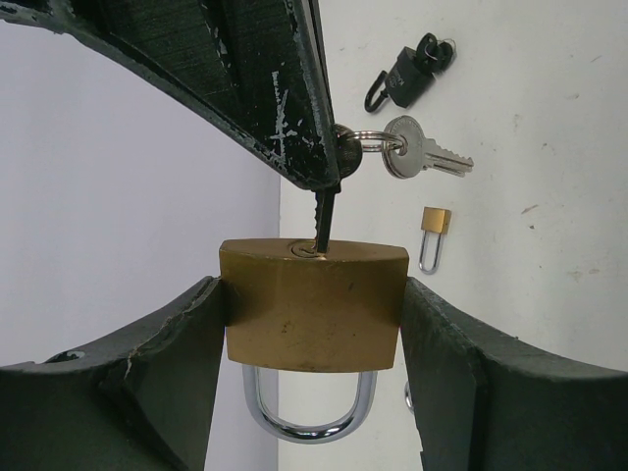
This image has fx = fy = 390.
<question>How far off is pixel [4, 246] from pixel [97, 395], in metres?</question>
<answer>0.624</answer>
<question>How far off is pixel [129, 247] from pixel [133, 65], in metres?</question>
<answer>0.577</answer>
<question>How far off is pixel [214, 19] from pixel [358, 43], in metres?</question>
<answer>0.540</answer>
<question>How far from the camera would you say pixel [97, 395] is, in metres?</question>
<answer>0.059</answer>
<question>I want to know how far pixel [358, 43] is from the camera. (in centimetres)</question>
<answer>57.6</answer>
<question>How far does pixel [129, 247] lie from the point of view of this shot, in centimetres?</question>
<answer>61.9</answer>
